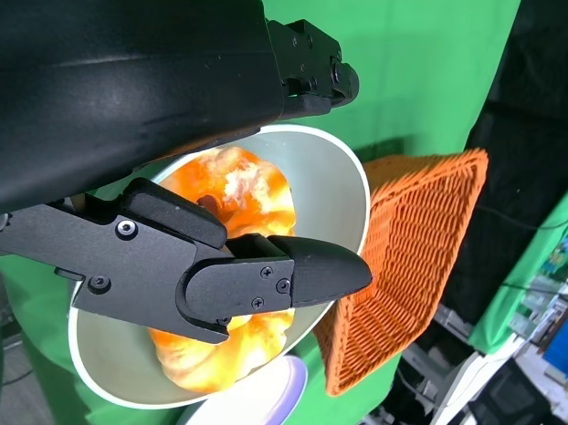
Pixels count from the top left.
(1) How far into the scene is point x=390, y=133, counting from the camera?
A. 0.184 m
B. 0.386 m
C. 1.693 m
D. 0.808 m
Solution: B
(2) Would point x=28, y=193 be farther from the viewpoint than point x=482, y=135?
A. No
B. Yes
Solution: A
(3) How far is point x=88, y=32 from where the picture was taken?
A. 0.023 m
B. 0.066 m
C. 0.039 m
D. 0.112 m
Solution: B
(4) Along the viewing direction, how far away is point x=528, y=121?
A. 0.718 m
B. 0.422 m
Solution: A
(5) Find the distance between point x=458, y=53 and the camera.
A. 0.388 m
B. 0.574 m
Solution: A
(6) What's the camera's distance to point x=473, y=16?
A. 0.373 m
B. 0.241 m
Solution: A
